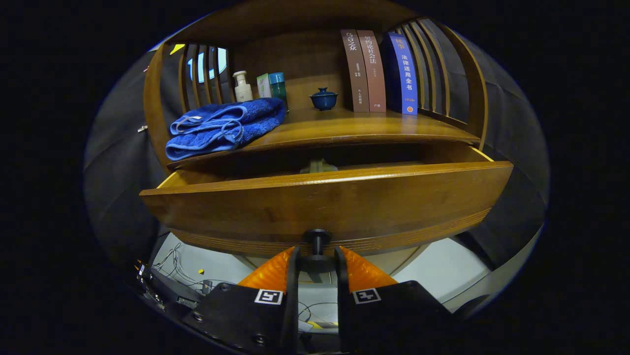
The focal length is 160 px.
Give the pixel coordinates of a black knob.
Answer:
(317, 246)

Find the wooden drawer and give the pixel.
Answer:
[325,197]

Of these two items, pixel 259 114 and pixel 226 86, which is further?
pixel 226 86

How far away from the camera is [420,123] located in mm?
213

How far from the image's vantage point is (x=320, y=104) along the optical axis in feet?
1.131

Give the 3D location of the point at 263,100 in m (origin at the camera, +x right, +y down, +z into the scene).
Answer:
(-0.089, -0.153, 0.215)

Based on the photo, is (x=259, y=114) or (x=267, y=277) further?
(x=259, y=114)

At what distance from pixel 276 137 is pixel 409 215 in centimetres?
18.2

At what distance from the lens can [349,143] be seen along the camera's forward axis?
0.559ft

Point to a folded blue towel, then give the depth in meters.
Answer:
(224, 126), 0.145 meters

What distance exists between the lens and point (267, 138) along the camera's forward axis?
19.6cm

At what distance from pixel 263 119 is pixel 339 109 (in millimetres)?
212

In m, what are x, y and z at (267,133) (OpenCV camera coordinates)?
(-0.076, -0.087, 0.222)

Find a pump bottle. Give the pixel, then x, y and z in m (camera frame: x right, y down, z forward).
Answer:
[242,87], at (-0.196, -0.288, 0.307)

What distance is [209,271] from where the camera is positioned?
0.763m

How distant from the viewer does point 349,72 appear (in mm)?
255

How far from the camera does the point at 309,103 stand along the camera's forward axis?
441 millimetres

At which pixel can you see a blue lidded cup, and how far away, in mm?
[323, 98], 329 mm

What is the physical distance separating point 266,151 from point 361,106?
25.0cm

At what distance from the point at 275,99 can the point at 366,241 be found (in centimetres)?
29.8

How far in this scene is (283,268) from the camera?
0.099 metres

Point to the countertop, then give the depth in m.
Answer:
[344, 129], 0.191 m

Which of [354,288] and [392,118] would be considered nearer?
[354,288]
